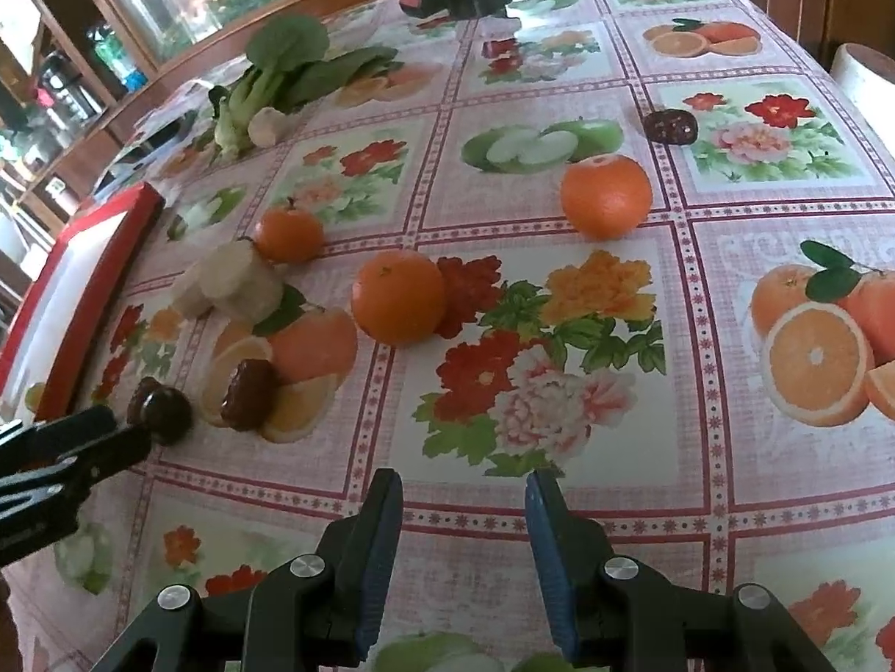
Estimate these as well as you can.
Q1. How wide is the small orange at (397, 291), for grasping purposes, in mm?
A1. ~34 millimeters

